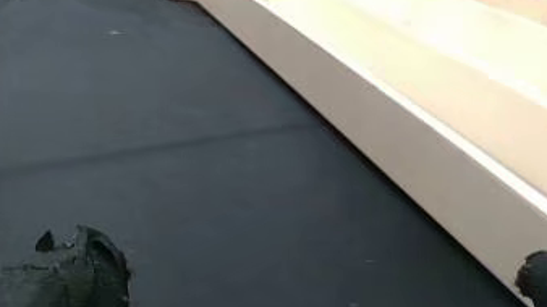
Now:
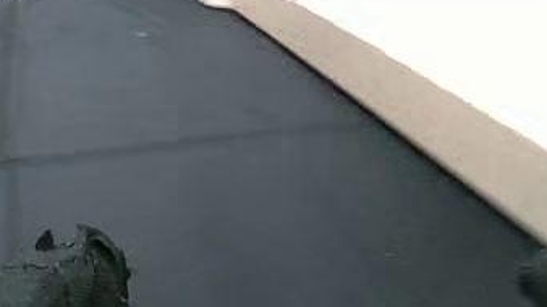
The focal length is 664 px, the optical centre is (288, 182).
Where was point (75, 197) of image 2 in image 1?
[30, 214]
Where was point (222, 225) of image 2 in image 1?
[179, 239]
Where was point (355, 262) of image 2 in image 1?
[313, 276]
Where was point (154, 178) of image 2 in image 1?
[113, 190]
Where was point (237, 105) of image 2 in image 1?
[204, 107]
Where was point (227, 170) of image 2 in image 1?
[189, 178]
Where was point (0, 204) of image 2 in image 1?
out of view
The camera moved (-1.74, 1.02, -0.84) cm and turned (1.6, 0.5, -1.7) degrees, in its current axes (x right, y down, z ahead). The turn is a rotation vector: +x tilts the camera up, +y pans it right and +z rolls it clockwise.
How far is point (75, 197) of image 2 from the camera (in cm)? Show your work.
Same point in image 1: (30, 214)
Lens distortion: small
Corrected for the turn = (30, 214) rotated by (-1.6, -0.5, 1.7) degrees = (22, 225)
Shift in x = 22 - 75 = -53 px
Pixels from centre = 22 - 288 = -266 px
Depth = (focal length * move right - pixels from centre * move ahead) / shift = (664 * (-1.74) - (-266) * (-0.84)) / (-53) = (-1155.36 - 223.44) / (-53) = -1378.8 / (-53) = 26.0 cm
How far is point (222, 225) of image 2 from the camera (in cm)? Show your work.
Same point in image 1: (179, 239)
Lens distortion: small
Corrected for the turn = (179, 239) rotated by (-1.6, -0.5, 1.7) degrees = (171, 254)
Shift in x = 171 - 222 = -51 px
Pixels from centre = 171 - 288 = -117 px
Depth = (focal length * move right - pixels from centre * move ahead) / shift = (664 * (-1.74) - (-117) * (-0.84)) / (-51) = (-1155.36 - 98.28) / (-51) = -1253.64 / (-51) = 24.6 cm
